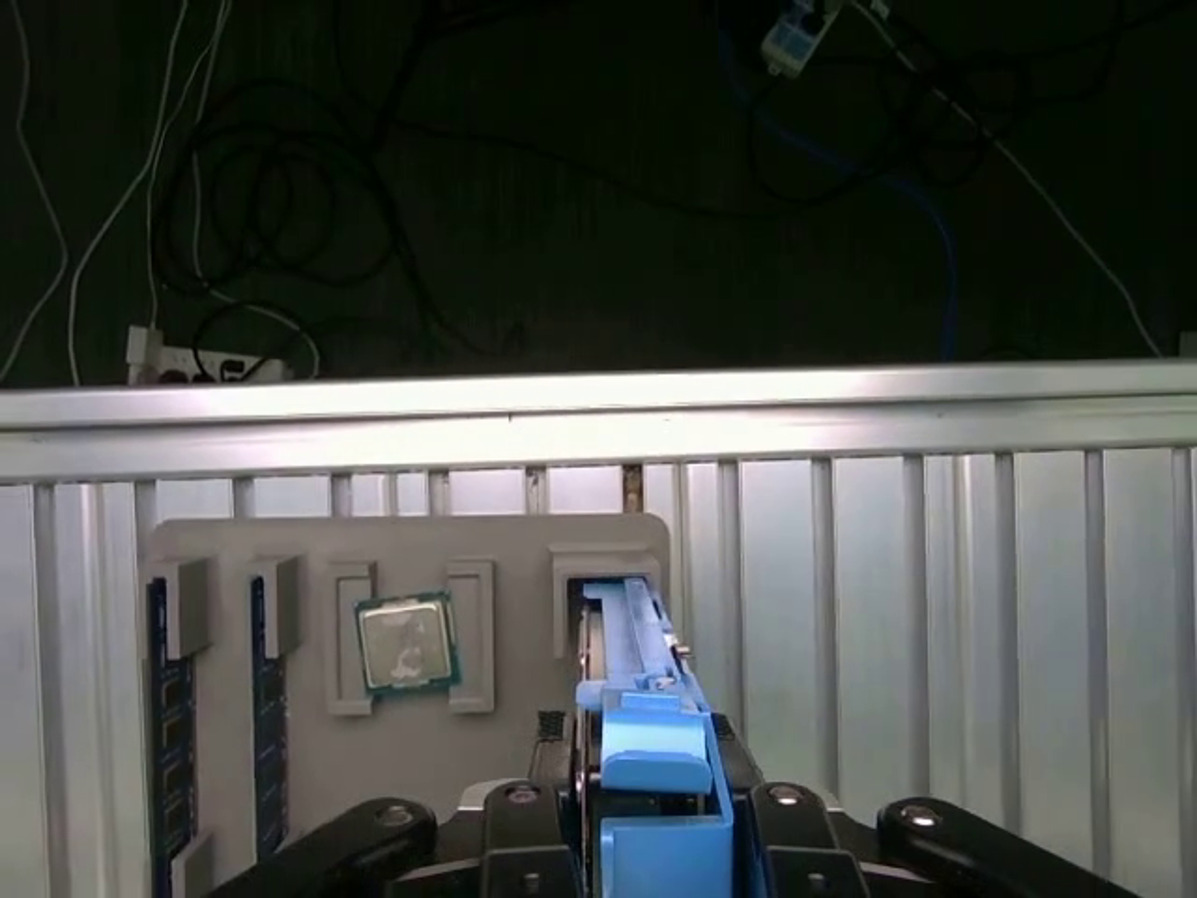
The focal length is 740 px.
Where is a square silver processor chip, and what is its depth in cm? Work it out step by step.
Pixel: (404, 631)
Endpoints: (401, 598), (409, 688)
Span in pixels = √((409 − 401)² + (688 − 598)²) = 90 px
Real span ≈ 3.5 cm
Depth = focal length × real span / span in pixels = 740 × 3.5 / 90 = 28.8 cm
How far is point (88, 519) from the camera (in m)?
0.299
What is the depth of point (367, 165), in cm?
112.2
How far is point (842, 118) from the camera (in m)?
1.145
